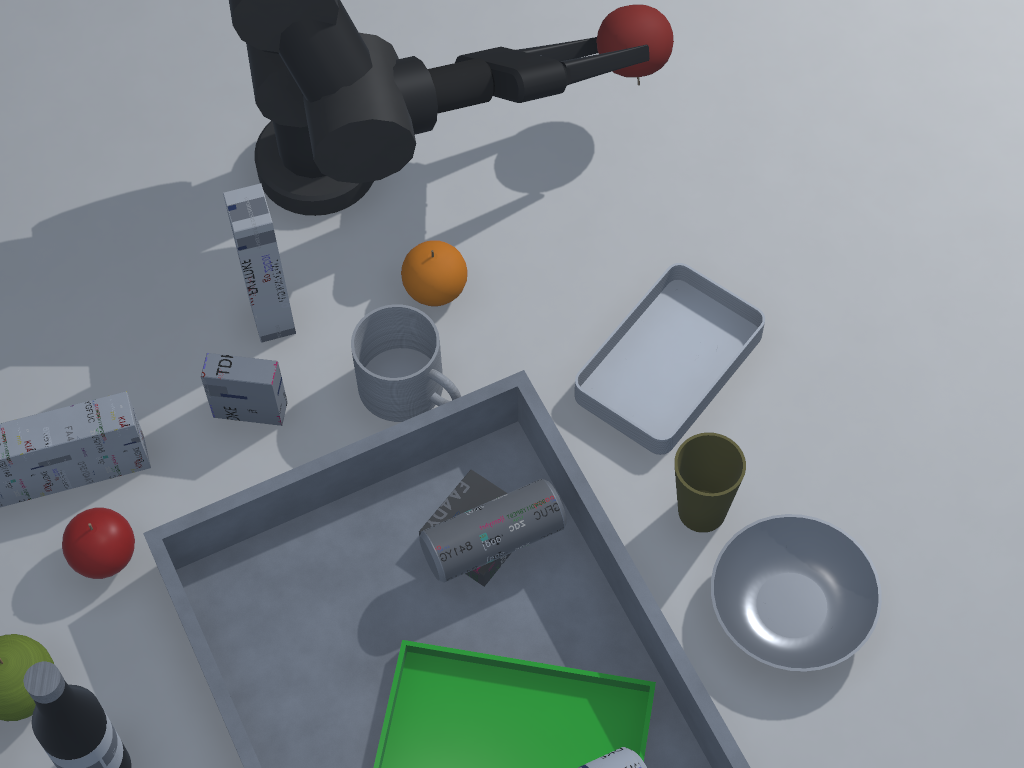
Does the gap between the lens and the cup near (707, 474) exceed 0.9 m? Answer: yep
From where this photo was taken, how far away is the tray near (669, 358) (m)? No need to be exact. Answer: 2.0 m or so.
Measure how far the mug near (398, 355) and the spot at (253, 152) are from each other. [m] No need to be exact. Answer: Somewhere around 0.3 m.
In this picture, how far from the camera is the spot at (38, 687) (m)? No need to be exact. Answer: It's 1.5 m away.
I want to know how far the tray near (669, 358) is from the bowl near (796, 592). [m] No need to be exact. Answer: 0.3 m
